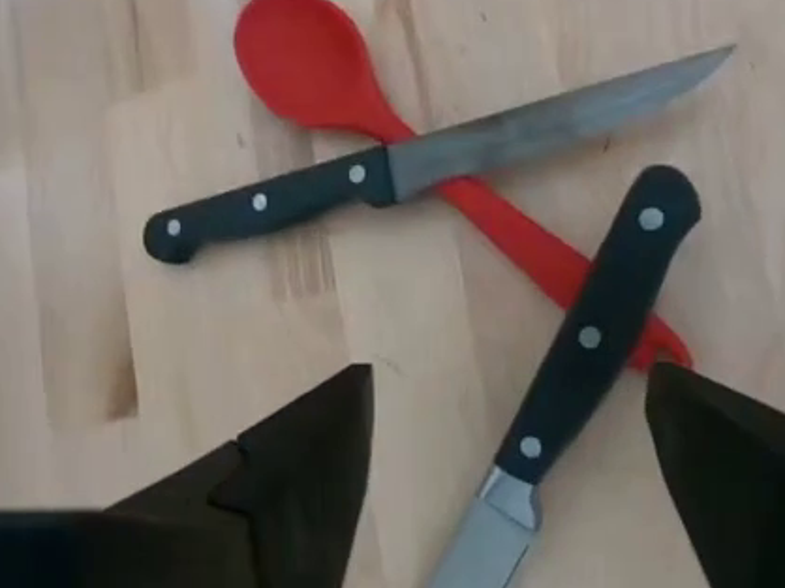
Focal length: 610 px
to point at the red spoon near column 307, row 55 how must the gripper move in left right and up down
Use cm. Answer in JSON. Use signs: + is right and up. -> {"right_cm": -6, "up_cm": 6}
The small black-handled knife near column 596, row 340 right of the gripper? Answer in JSON. -> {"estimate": true}
Is the longer black-handled knife near column 412, row 164 on the left or right of the gripper as seen in the photo? Answer in JSON. -> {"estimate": "left"}
In the wrist camera image, does the gripper need to move up or down to point straight at the longer black-handled knife near column 412, row 164? Answer in JSON. -> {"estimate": "up"}
How far ahead of the fingertips, in the direction they point, is the red spoon near column 307, row 55 in cm? Answer in JSON. -> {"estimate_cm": 14}
